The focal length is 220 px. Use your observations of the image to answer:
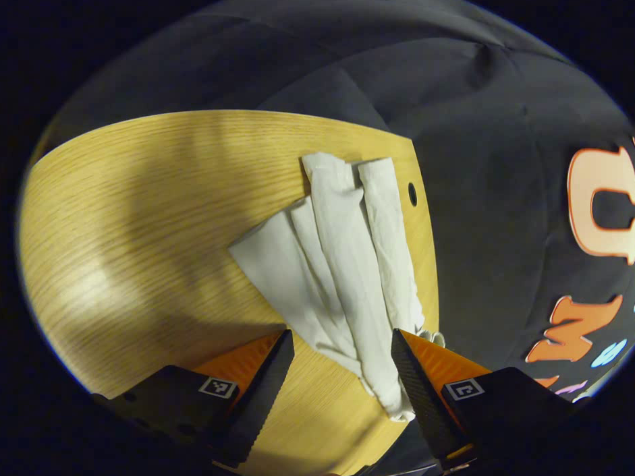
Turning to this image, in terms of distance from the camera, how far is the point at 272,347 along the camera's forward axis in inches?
4.28

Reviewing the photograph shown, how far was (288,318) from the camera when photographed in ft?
0.447

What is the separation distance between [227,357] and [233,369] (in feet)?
0.041

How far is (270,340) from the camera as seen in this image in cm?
11.7

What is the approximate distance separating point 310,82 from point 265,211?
42.2cm

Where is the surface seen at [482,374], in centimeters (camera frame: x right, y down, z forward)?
(7.3, 7.2, 5.7)

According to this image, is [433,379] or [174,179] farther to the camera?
[174,179]

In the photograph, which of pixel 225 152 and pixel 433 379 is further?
pixel 225 152

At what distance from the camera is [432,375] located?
70mm

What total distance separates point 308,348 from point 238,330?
62 millimetres

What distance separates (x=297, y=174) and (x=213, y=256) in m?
0.090

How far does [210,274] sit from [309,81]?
1.556ft

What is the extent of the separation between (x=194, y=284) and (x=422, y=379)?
0.409ft

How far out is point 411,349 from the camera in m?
0.099

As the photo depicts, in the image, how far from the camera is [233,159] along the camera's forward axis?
0.391 feet

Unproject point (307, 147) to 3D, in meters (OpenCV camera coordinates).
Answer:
(-0.010, -0.084, 0.164)

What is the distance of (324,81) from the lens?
351mm

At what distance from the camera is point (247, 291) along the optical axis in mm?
122

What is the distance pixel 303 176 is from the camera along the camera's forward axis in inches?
6.26

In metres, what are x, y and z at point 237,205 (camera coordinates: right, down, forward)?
(-0.048, -0.022, 0.121)
